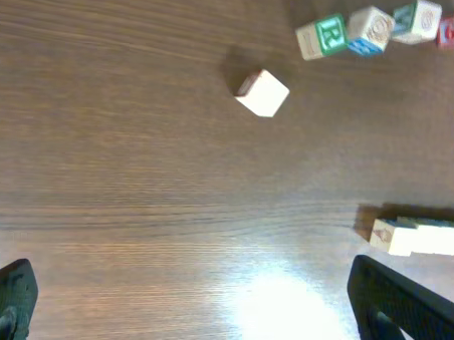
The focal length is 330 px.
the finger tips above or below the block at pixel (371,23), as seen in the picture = below
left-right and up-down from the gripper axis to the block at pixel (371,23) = right by 16 centimetres, then up by 5 centimetres
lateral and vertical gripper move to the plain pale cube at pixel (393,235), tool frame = right by 21 centimetres, then down by 15 centimetres
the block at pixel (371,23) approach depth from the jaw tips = 26 centimetres
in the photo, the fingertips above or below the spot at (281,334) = above
